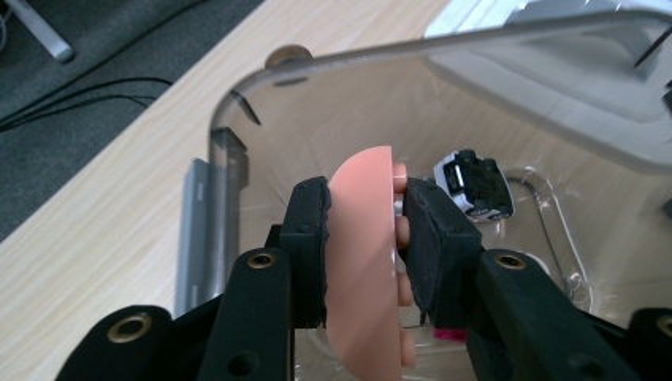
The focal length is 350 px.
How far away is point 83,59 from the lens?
4.329 ft

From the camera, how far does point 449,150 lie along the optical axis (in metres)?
0.290

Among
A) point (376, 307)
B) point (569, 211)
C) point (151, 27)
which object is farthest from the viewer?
point (151, 27)

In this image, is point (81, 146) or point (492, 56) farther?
point (81, 146)

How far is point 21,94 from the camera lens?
1.281 meters

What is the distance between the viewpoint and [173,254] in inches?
11.09

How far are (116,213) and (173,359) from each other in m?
0.294

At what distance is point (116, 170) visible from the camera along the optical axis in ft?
1.053

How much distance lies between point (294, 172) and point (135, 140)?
0.545ft

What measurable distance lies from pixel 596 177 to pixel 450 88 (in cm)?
13.8

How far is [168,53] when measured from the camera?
50.63 inches

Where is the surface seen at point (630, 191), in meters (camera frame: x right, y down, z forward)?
(0.225, 0.000, 0.261)

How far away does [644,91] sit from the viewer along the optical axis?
0.916 ft

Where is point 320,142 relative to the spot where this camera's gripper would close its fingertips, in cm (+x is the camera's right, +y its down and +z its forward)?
(-2.3, -5.1, 19.3)

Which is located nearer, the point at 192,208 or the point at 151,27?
the point at 192,208

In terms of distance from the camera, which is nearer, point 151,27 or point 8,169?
point 8,169

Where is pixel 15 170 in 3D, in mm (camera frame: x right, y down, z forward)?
(-1077, -67, 1146)

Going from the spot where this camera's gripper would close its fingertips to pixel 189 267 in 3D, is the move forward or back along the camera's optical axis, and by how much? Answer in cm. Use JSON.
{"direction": "forward", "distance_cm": 4.6}

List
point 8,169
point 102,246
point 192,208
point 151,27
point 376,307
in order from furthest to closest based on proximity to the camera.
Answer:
point 151,27, point 8,169, point 102,246, point 192,208, point 376,307

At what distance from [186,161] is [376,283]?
0.272 m

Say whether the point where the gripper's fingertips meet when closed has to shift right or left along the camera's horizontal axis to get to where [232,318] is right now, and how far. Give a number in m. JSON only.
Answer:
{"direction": "left", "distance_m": 0.026}

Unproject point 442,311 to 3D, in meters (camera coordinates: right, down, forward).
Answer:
(0.025, 0.028, 0.079)

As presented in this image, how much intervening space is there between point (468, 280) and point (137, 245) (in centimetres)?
29.1

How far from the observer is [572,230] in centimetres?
25.4

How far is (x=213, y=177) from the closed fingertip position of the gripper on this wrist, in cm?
8.3

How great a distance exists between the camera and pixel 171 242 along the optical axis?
28.6cm

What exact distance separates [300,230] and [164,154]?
29.2 cm
